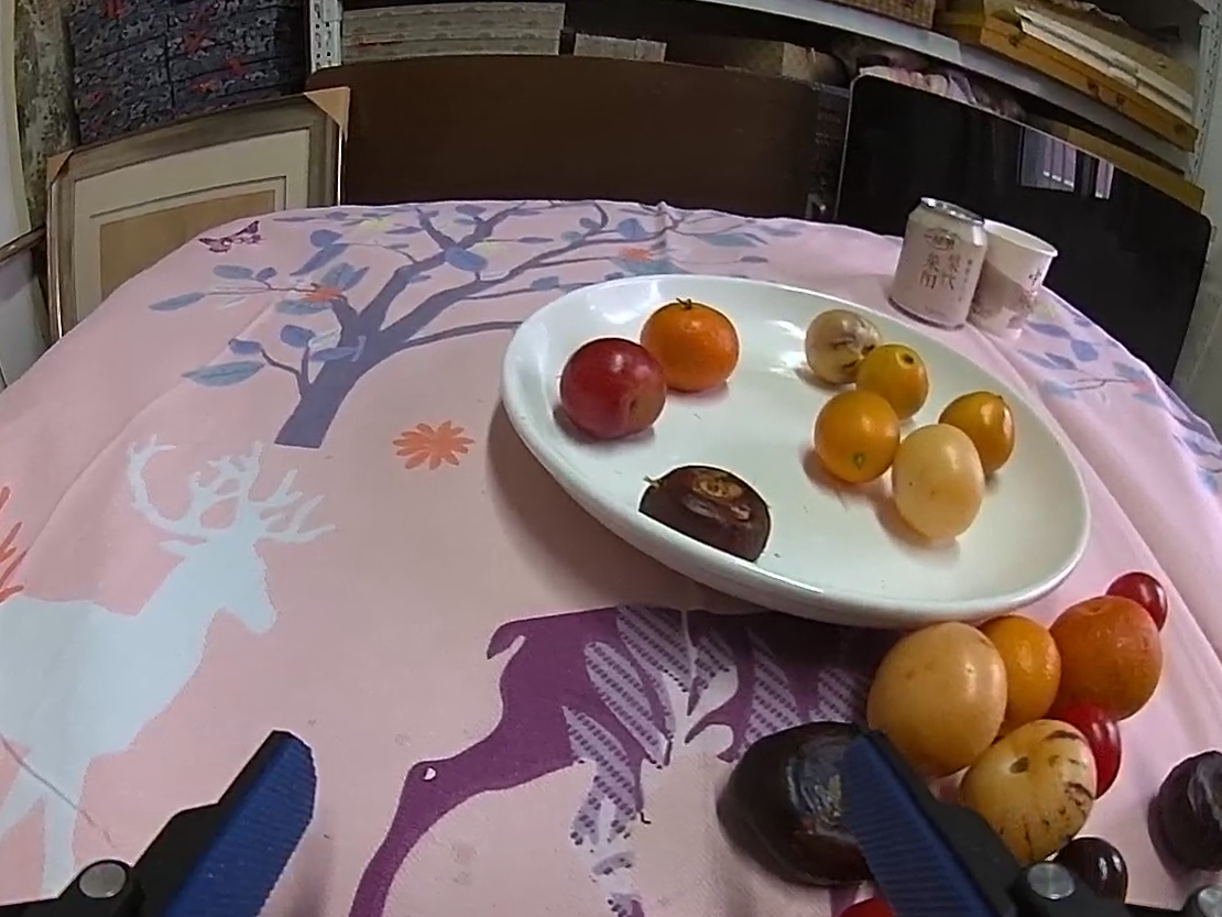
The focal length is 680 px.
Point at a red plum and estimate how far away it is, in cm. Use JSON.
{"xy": [612, 385], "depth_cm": 24.9}
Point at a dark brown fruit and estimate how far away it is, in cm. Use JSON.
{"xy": [708, 513], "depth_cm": 20.1}
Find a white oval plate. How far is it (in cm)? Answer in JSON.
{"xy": [763, 327], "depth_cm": 35.2}
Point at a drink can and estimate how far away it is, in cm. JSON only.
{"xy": [936, 258], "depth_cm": 40.9}
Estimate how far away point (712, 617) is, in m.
0.214
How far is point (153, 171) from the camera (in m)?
0.917
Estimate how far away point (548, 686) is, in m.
0.192
